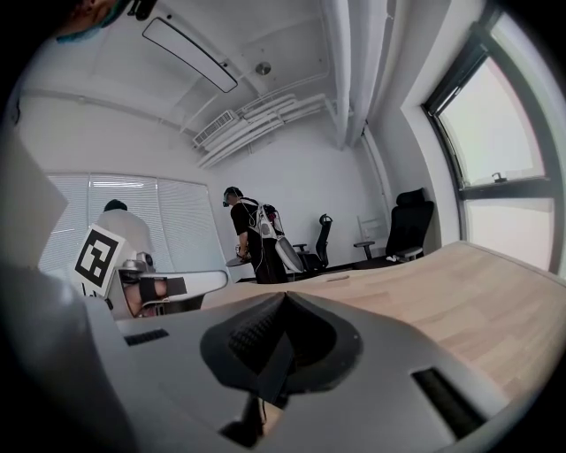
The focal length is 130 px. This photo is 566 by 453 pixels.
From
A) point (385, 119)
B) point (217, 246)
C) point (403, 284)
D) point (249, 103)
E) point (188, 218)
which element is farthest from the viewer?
point (217, 246)

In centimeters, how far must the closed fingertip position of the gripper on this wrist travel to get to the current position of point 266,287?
68.1

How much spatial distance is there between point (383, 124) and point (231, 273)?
362.1cm

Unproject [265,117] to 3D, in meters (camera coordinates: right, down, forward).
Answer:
(-0.315, -1.752, 1.796)

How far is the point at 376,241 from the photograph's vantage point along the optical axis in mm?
1812

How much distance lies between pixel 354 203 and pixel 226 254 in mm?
2654

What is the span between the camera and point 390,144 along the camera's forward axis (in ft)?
4.05

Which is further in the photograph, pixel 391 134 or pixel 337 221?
pixel 337 221

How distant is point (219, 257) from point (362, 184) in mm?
2984

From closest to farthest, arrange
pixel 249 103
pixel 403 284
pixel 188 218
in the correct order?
pixel 403 284
pixel 249 103
pixel 188 218

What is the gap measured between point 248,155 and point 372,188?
2405 mm

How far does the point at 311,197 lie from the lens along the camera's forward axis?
7.223ft

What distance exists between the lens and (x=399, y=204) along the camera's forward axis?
1185 mm

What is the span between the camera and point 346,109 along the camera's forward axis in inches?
40.72

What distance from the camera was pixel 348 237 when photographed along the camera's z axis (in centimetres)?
205.4

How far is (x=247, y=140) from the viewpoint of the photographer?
2.16 metres

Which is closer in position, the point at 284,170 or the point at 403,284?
the point at 403,284

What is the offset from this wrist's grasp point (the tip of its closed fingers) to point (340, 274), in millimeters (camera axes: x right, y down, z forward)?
(276, 187, 505)

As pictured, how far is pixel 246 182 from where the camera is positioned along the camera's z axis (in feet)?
8.41

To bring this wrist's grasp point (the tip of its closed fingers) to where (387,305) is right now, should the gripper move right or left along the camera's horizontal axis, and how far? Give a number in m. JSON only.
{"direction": "right", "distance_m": 0.311}

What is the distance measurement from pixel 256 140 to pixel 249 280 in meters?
2.96

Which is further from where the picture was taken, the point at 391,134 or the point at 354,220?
the point at 354,220

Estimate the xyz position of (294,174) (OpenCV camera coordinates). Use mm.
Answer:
(154, -903, 2266)

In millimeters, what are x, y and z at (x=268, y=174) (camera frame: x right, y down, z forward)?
(-318, -964, 2411)

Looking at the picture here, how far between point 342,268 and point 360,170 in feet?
5.34

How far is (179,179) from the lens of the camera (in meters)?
2.05

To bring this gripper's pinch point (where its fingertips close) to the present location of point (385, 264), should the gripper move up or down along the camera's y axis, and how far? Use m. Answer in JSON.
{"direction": "down", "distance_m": 0.315}
